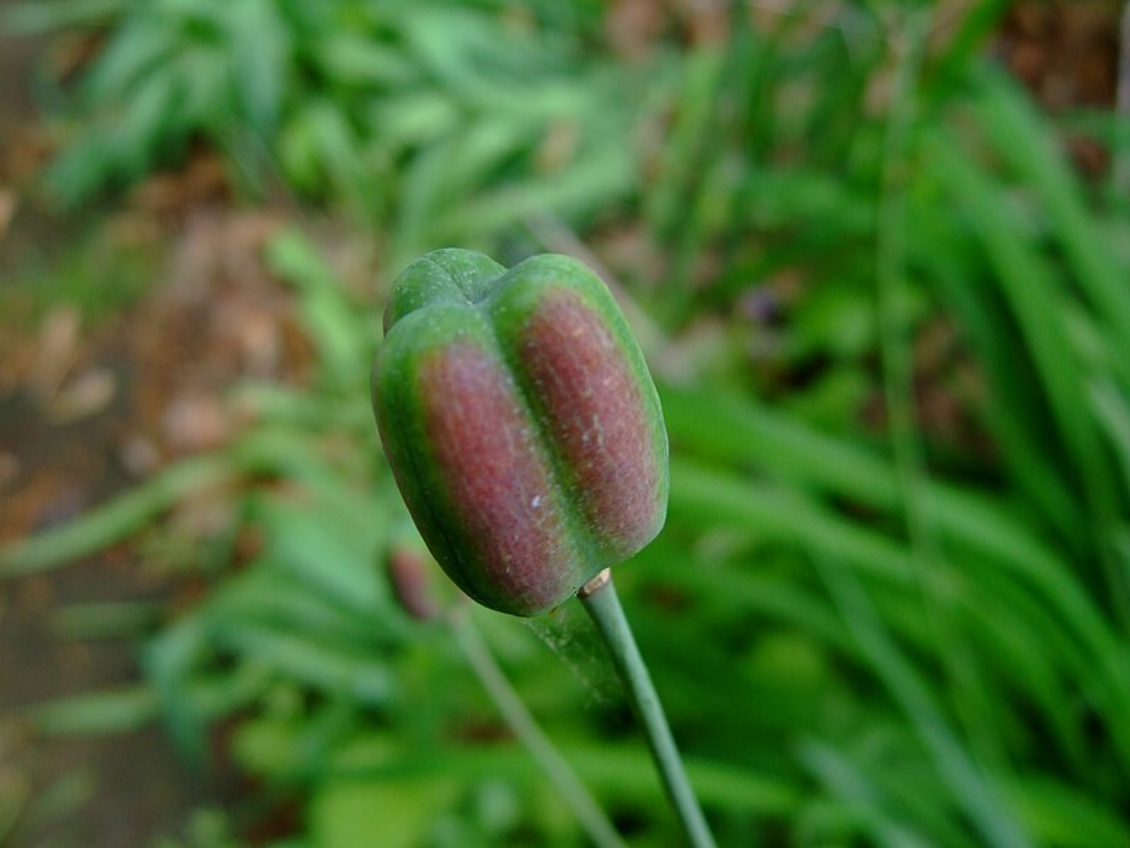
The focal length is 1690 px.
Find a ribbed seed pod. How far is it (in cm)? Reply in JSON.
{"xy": [520, 424], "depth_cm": 12.7}
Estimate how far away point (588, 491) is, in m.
0.133
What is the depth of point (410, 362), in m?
0.122
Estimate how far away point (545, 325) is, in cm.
12.4
